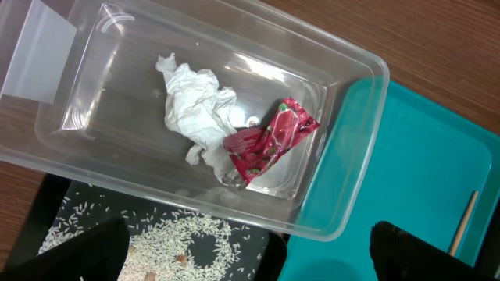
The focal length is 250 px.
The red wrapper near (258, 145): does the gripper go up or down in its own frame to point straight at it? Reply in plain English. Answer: For pointing at the red wrapper near (258, 145), the required vertical shift in the gripper's own frame is down.
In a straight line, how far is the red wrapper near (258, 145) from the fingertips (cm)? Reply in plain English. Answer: From the fingertips, the distance to the red wrapper near (258, 145) comes to 19.5cm.
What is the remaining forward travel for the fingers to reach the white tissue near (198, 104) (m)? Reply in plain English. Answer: Counting only the direction the gripper points, the white tissue near (198, 104) is ahead of the jaw tips by 0.181m.
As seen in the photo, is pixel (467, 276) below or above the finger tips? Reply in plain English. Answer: In the photo, pixel (467, 276) is below the finger tips.
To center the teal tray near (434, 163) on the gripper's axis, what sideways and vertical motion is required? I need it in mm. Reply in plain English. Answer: To line the gripper up with the teal tray near (434, 163) in its own frame, it should move 281mm right and 128mm down.
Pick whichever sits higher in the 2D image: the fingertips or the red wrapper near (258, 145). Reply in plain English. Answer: The red wrapper near (258, 145) is higher in the 2D image.
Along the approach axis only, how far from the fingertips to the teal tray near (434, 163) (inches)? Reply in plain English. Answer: Along the tool axis, the teal tray near (434, 163) sits beyond the tool tip by 10.3in.
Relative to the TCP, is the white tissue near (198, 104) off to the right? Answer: no
